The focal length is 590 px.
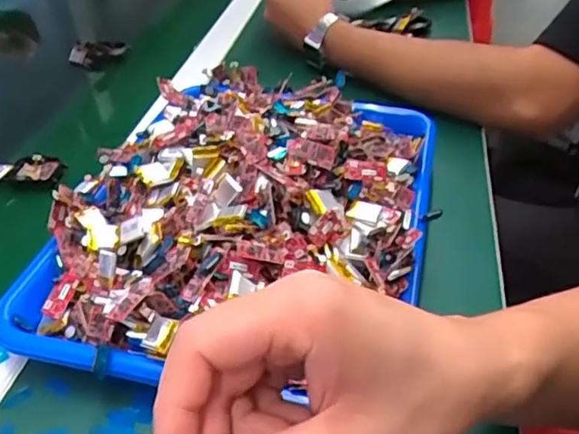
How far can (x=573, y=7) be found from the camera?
52.2cm

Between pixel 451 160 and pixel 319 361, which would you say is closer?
pixel 319 361

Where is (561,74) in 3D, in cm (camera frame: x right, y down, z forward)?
(24.7, -12.9, 53.0)

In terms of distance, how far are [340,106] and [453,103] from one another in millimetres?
126

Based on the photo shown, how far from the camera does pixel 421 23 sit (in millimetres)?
769

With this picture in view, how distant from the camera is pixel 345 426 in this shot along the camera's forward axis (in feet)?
0.650

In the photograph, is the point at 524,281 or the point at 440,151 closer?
the point at 440,151

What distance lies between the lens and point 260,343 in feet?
0.636

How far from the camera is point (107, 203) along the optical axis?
0.430 metres

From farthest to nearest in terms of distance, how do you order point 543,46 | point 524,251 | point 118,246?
point 524,251 → point 543,46 → point 118,246

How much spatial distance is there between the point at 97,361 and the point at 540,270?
582mm

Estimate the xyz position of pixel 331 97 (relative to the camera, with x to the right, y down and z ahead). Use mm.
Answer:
(38, -109, 537)

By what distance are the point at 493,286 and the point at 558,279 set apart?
0.293ft

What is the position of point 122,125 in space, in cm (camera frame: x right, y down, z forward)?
(-38.4, -21.1, 135.7)

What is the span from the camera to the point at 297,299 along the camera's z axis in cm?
19.6

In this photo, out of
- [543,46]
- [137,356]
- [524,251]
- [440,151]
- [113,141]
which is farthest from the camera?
[113,141]

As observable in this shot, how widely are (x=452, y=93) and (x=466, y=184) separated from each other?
103mm

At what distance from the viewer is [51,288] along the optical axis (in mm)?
378

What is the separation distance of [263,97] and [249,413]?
13.05 inches

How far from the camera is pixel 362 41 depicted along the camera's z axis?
2.002 feet

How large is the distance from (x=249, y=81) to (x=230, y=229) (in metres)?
0.196

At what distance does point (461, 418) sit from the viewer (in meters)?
0.206
